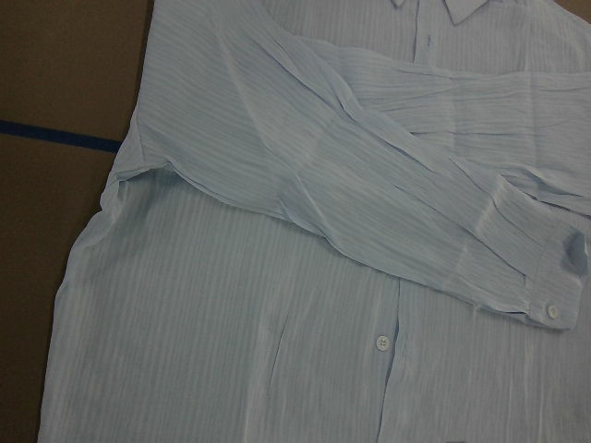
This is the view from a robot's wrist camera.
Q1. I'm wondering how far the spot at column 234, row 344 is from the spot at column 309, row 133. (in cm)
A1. Straight line: 18.9 cm.

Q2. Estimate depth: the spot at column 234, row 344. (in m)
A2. Depth: 0.337 m.

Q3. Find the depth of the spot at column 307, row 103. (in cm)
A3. I'd say 38.3 cm.

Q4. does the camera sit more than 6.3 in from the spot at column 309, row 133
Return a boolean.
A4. True

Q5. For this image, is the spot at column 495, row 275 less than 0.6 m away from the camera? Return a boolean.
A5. True

